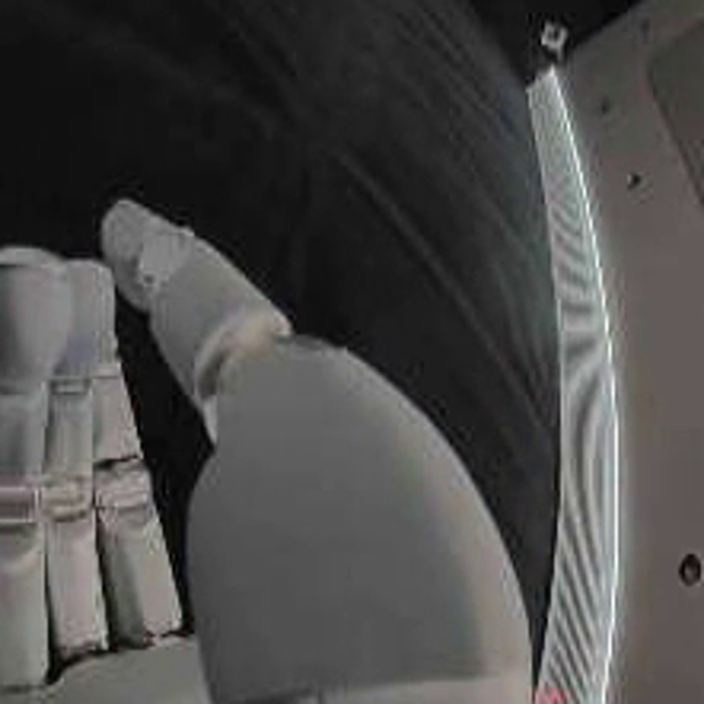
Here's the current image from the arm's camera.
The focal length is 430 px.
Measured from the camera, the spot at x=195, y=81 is 31.4 inches away.
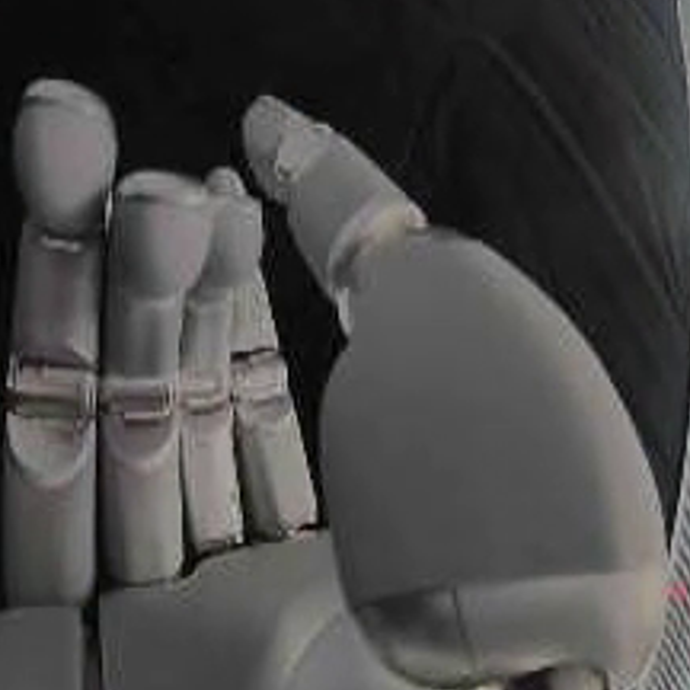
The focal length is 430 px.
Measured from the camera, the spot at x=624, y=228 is 45.4 inches away.
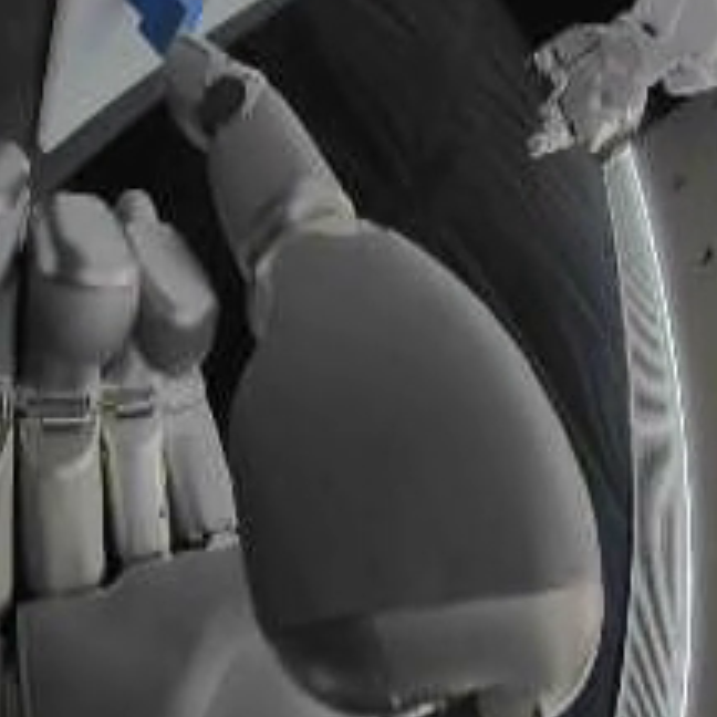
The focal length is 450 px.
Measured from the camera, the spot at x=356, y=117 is 41.5 inches away.
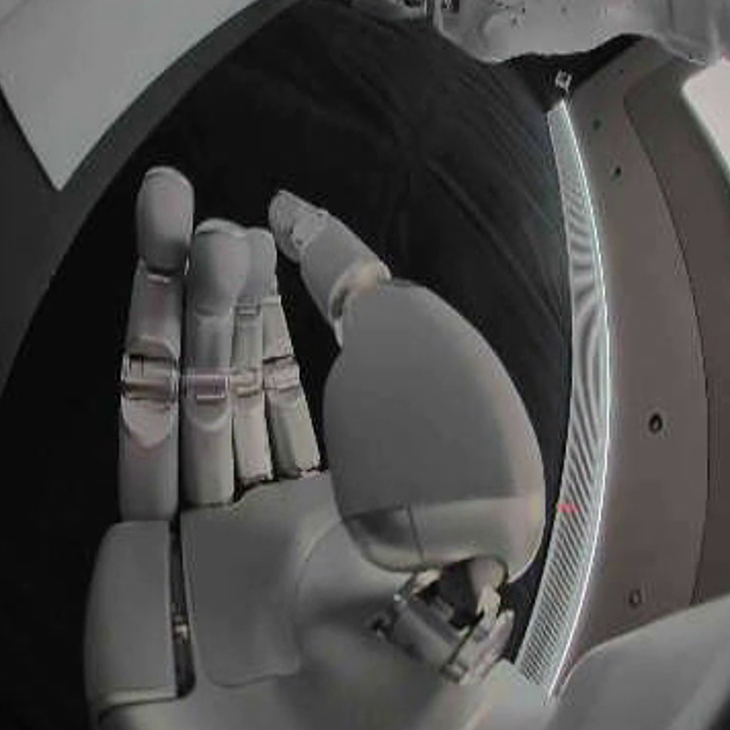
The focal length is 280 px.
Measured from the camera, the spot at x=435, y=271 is 34.5 inches away.
